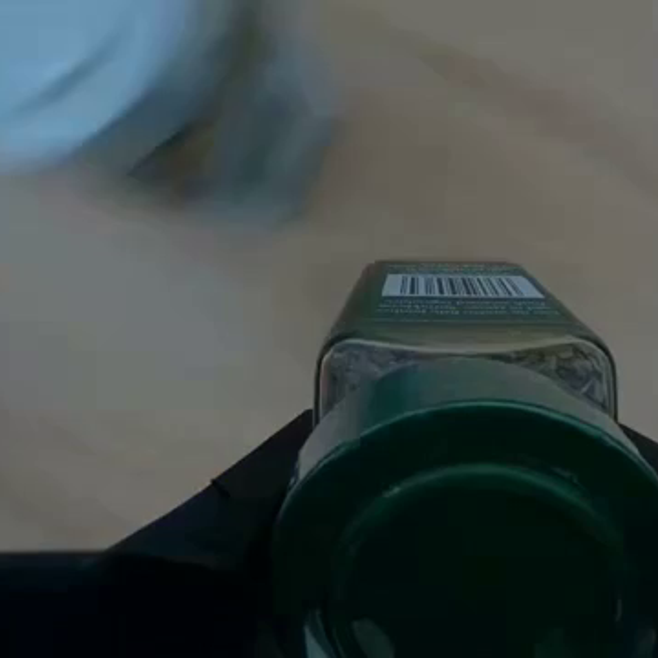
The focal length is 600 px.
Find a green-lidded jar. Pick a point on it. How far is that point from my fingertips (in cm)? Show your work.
Where the fingertips would meet: pixel (451, 432), depth ≈ 10.9 cm
Green-lidded jar: pixel (466, 456), depth ≈ 6.1 cm
Ahead = object depth − fingertip depth = 6.1 − 10.9 = -4.8 cm
Right of the fingertips ≈ -0.3 cm
Down from the fingertips ≈ -0.6 cm
Total distance = √(ahead² + right² + down²) = √((-4.8)² + (-0.3)² + (-0.6)²) = 4.8 cm
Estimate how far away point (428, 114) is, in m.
0.172
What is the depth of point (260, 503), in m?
0.069
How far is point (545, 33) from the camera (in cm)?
16.6
